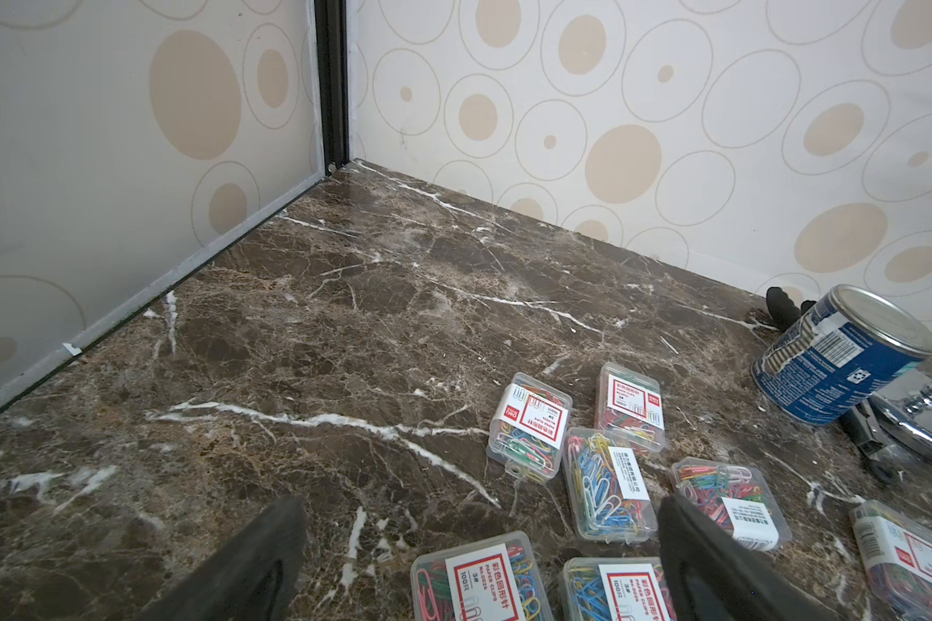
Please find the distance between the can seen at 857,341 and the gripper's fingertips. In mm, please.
407
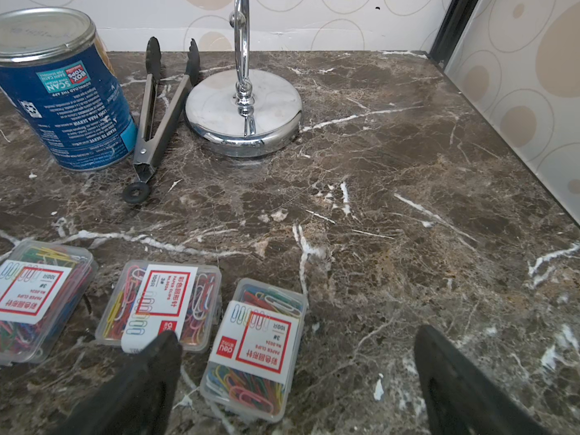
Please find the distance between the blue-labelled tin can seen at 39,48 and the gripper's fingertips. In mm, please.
266
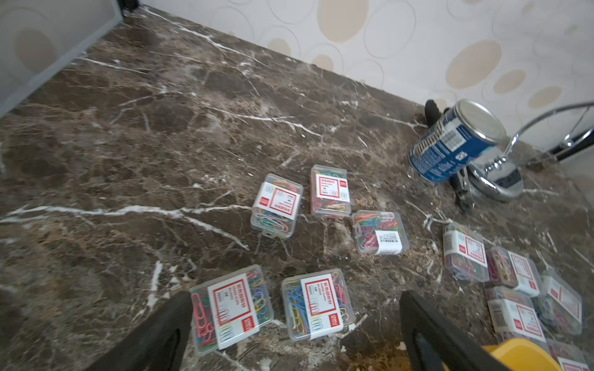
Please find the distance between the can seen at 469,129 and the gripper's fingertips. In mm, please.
359
